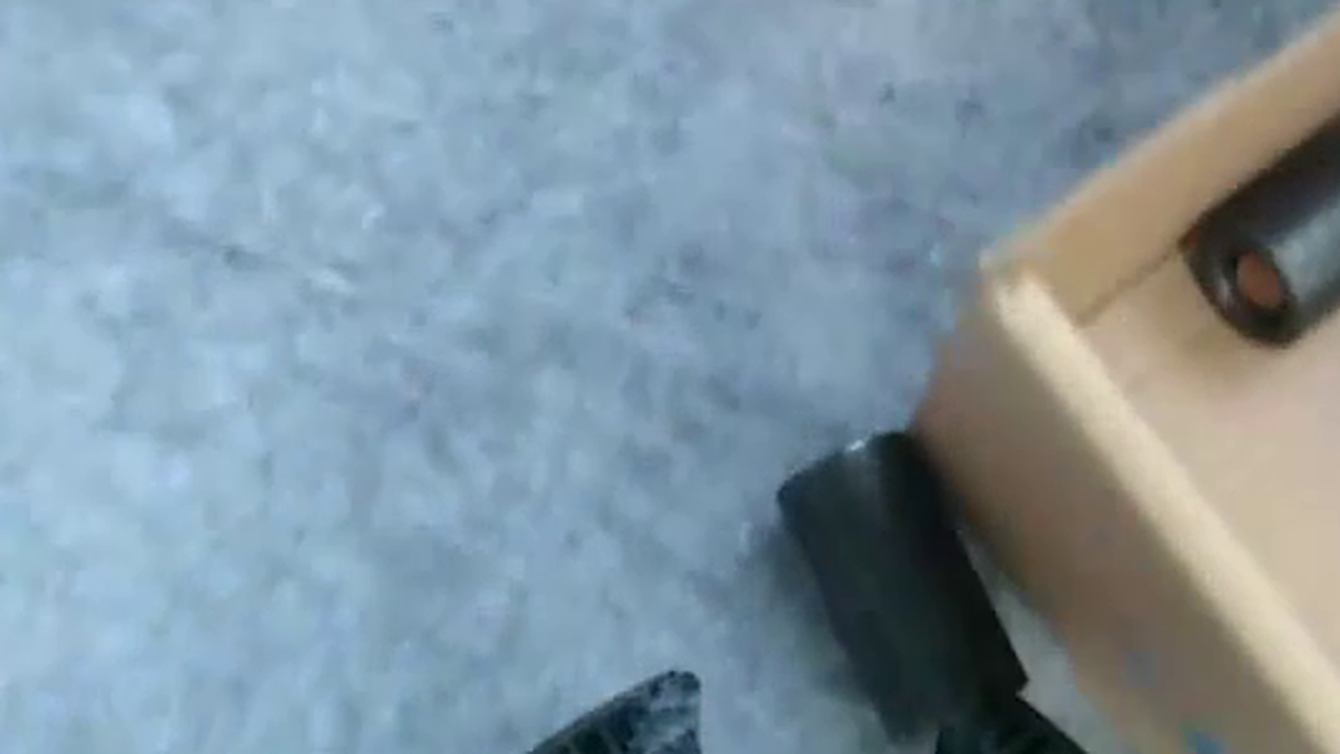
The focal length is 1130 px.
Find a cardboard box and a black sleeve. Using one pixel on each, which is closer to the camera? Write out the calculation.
Cardboard box: at (1260, 617), depth: about 9.2 cm
Black sleeve: at (891, 584), depth: about 13.1 cm
Compare the depths: 9.2 < 13.1
Answer: cardboard box
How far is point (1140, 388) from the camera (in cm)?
14.7
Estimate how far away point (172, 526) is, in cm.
14.3
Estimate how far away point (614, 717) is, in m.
0.113
